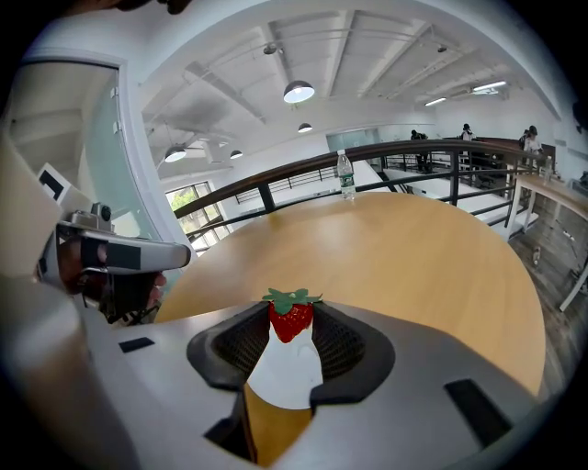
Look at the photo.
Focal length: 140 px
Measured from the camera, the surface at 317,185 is 5.47 meters away.
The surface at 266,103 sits 3.40 meters from the camera.
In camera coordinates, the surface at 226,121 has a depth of 3.54 meters.
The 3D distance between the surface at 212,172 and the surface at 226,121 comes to 1.91 meters.
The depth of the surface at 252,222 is 0.72 meters.
